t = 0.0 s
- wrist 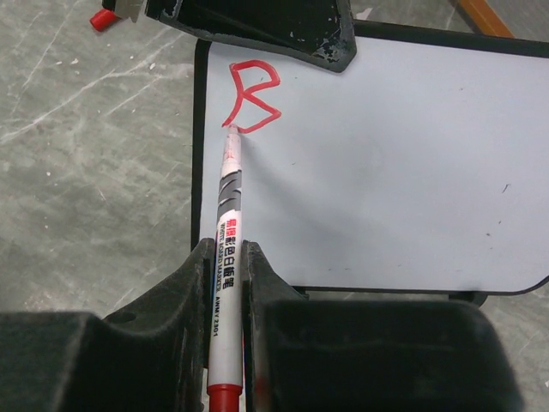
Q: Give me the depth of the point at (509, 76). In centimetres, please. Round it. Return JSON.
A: {"value_cm": 18}
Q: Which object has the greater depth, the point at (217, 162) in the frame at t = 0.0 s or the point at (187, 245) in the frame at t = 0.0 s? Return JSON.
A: {"value": "point at (187, 245) in the frame at t = 0.0 s"}
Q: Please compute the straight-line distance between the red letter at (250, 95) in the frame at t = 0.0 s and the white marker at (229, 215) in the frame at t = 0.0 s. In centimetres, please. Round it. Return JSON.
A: {"value_cm": 6}
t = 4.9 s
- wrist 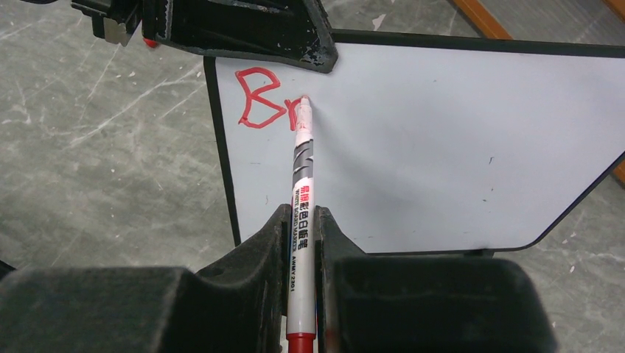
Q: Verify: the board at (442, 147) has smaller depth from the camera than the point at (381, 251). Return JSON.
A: {"value": true}
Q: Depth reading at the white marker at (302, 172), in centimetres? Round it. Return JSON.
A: {"value_cm": 15}
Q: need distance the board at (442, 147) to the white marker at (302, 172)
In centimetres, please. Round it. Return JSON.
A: {"value_cm": 11}
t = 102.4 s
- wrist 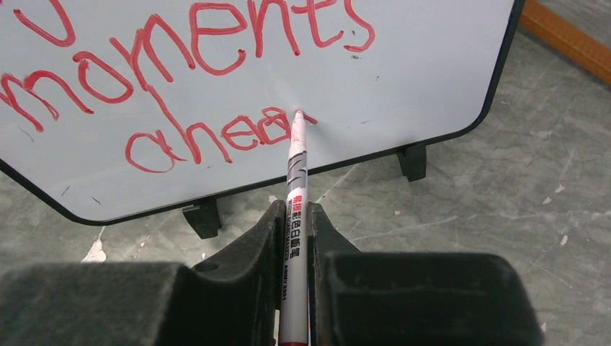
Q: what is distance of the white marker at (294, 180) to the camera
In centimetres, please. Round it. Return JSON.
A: {"value_cm": 15}
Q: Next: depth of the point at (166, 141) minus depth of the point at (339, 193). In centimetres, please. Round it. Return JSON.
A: {"value_cm": -6}
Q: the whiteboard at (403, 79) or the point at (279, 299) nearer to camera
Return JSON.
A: {"value": "point at (279, 299)"}
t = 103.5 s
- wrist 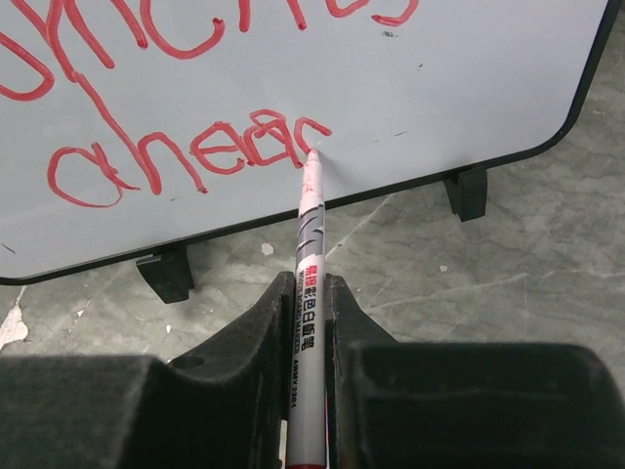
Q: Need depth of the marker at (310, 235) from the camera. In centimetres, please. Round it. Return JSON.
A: {"value_cm": 15}
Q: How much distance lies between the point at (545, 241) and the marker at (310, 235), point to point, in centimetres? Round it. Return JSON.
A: {"value_cm": 15}
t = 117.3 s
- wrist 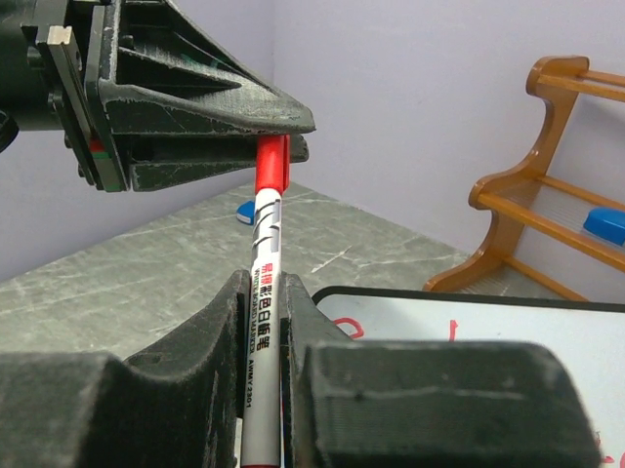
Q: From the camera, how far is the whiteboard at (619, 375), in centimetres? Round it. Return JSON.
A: {"value_cm": 28}
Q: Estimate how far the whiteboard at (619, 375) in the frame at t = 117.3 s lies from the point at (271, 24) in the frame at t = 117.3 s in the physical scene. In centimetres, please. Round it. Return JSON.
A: {"value_cm": 75}
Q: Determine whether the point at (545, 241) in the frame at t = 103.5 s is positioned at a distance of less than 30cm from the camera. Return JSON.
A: {"value": true}
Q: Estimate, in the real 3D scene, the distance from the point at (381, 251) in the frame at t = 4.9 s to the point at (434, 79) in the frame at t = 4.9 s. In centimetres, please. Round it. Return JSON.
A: {"value_cm": 19}
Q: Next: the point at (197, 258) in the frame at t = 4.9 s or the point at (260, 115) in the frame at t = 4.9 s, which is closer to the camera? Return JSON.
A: {"value": "point at (260, 115) in the frame at t = 4.9 s"}
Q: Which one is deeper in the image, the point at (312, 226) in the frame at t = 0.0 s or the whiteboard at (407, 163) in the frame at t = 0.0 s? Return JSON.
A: {"value": "point at (312, 226) in the frame at t = 0.0 s"}
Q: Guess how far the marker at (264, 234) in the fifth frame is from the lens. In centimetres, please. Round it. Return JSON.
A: {"value_cm": 15}
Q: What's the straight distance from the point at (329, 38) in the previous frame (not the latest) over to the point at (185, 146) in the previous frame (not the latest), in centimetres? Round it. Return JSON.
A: {"value_cm": 7}
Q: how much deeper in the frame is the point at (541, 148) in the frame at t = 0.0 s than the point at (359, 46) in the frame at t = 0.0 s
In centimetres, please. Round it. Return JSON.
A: {"value_cm": 5}
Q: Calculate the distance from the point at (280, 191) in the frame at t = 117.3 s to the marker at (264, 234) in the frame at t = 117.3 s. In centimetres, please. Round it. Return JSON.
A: {"value_cm": 2}
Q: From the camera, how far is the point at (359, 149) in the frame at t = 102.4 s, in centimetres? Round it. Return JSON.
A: {"value_cm": 22}
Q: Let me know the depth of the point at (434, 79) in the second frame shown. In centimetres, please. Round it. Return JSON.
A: {"value_cm": 17}
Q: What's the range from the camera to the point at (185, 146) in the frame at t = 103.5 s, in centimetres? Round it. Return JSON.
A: {"value_cm": 17}
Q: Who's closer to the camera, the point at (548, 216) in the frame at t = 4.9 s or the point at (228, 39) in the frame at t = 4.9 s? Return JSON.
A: {"value": "point at (228, 39) in the frame at t = 4.9 s"}
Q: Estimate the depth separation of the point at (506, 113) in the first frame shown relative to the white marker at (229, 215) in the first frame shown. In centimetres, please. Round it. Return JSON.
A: {"value_cm": 5}
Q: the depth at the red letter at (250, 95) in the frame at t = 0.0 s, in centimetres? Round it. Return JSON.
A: {"value_cm": 17}
